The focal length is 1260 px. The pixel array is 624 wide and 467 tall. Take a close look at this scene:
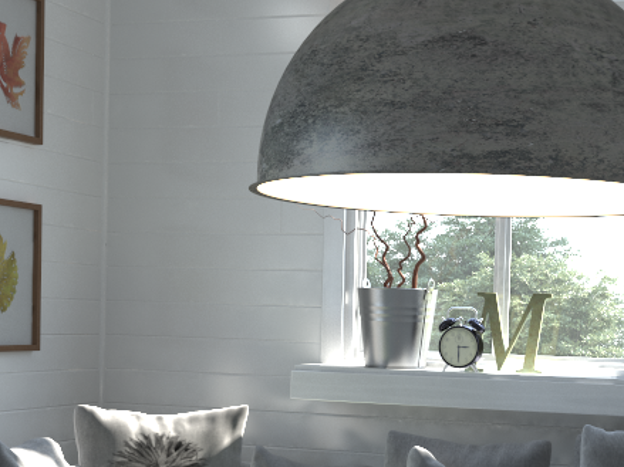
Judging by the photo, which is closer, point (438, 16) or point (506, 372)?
point (438, 16)

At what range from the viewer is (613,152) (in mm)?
1422

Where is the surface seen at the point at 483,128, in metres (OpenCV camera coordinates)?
(0.19, -0.12, 1.40)

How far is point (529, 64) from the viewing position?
142cm

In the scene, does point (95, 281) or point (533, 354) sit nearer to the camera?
point (533, 354)

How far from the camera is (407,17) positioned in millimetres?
1485

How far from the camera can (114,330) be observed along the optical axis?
220 inches

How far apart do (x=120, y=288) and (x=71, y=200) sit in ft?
1.43

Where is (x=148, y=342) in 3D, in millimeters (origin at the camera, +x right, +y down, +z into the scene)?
(-699, 474, 5518)

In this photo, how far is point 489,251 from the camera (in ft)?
16.4

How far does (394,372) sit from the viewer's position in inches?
187

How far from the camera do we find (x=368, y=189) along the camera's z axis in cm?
194

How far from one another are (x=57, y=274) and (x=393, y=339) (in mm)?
1456

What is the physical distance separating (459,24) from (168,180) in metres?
4.14

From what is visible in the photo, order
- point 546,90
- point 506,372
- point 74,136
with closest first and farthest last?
point 546,90 < point 506,372 < point 74,136

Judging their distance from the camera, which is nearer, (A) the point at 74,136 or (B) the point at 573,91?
(B) the point at 573,91

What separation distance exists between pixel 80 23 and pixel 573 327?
2.41m

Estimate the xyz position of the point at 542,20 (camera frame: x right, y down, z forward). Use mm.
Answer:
(264, -243, 1458)

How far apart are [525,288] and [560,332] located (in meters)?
0.23

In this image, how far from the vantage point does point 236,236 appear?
5.38 metres

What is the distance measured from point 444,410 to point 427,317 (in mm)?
403

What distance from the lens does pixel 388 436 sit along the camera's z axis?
4642 millimetres

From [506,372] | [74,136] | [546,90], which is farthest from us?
[74,136]
